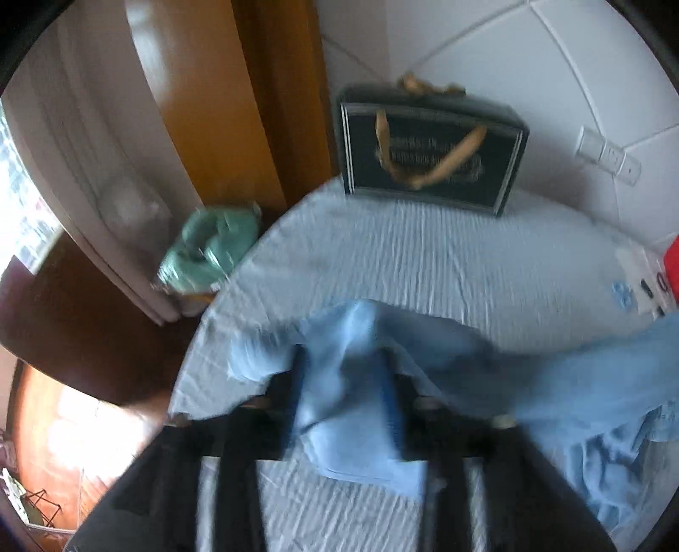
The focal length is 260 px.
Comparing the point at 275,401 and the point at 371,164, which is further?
the point at 371,164

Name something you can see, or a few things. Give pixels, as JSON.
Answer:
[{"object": "blue garment", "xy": [356, 407]}]

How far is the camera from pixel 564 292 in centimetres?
29.7

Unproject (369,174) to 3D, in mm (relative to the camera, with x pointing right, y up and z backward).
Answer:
(46, 178, -386)

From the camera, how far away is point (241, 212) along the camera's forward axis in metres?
0.627

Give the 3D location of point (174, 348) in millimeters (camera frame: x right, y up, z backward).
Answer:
(-936, -341, -1252)

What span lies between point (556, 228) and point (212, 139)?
774 mm

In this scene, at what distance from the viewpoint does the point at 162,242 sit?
3.022ft

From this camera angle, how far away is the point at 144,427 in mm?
995

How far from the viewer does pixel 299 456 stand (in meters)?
0.227

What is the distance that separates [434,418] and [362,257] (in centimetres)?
30.3

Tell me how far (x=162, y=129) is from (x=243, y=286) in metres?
0.841

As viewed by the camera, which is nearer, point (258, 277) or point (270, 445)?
point (270, 445)

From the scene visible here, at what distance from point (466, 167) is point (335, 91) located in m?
0.364

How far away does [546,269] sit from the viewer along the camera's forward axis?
12.70 inches

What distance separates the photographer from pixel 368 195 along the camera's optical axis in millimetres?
421

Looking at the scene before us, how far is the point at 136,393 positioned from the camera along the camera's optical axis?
1109 mm

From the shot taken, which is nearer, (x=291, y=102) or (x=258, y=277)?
(x=258, y=277)
